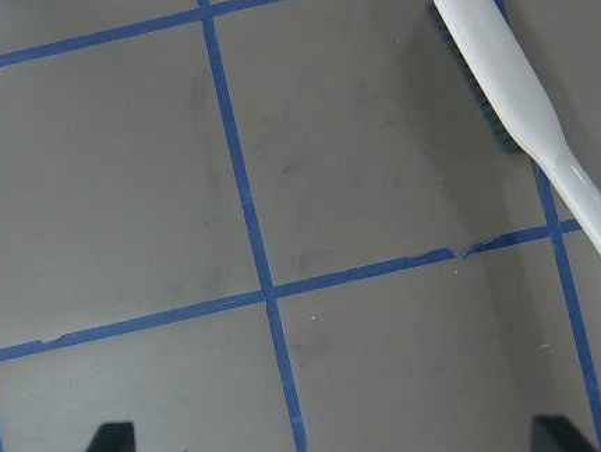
The distance from the camera to the spot at <462, 448> is 52.8 centimeters.
The z-distance from the camera to the spot at <38, 304> is 52.4 centimeters.
Looking through the camera, the spot at <120, 387> is about 52.6 centimeters away.
The direct distance between the spot at <38, 304> and the spot at <584, 115> works out to 46.9 centimeters.
The depth of the spot at <219, 309> is 52.6 centimeters.
Going straight from the spot at <4, 384> to the spot at <120, 387> covers 9.5 centimeters.
The spot at <584, 115> appears at a camera distance of 52.6 centimeters.
